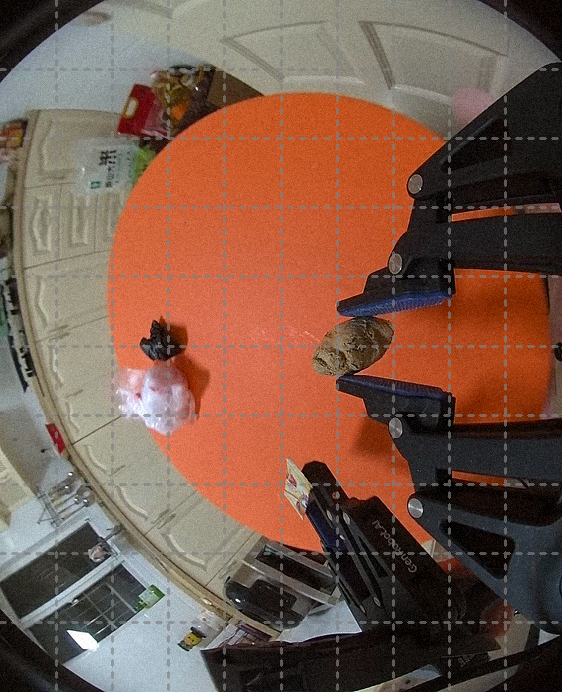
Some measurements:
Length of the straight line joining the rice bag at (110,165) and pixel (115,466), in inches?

Approximately 70.3 inches.

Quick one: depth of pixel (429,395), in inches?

Pixel (429,395) sits about 2.8 inches away.

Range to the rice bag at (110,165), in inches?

It's about 35.5 inches away.

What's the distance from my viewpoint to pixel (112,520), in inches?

It's 56.9 inches away.

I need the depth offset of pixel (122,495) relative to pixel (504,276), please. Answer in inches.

Depth difference is 43.3 inches.

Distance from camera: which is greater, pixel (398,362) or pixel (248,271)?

Pixel (248,271) is farther.

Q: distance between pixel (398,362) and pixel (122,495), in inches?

About 67.4 inches apart.

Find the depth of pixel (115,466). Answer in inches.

Its depth is about 54.9 inches.

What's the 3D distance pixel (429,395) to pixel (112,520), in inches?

Roughly 91.9 inches.

